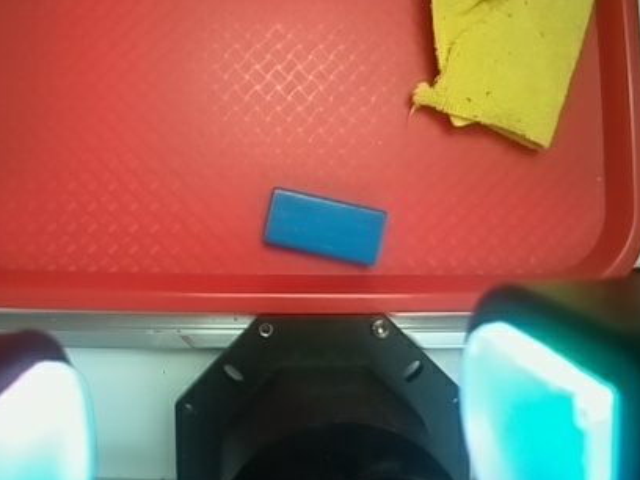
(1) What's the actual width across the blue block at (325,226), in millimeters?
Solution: Probably around 30 mm.
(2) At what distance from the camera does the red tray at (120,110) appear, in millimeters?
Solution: Approximately 286 mm.
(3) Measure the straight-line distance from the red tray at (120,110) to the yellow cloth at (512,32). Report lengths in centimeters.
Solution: My estimate is 22.1 cm.
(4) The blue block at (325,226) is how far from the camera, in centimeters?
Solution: The depth is 27.8 cm.
